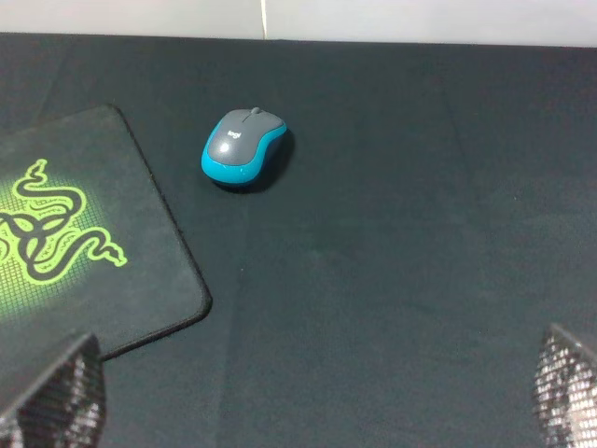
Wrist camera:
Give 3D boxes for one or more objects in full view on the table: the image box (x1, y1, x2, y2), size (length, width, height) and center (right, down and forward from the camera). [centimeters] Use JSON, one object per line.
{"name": "blue gray computer mouse", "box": [201, 107, 287, 186], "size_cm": [7.9, 5.2, 4.3], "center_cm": [-4.8, -6.5, 50.7]}

